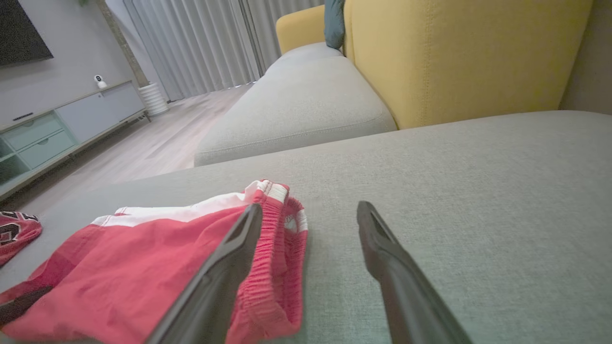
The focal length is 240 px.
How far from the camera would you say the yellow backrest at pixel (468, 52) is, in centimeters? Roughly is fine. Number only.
41
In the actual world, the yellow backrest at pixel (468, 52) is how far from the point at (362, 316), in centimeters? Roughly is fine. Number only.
49
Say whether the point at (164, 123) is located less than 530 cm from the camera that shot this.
Yes.
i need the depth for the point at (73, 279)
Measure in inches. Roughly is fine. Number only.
9
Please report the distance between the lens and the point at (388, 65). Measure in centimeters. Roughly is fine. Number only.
61
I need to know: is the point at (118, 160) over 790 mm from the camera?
Yes.
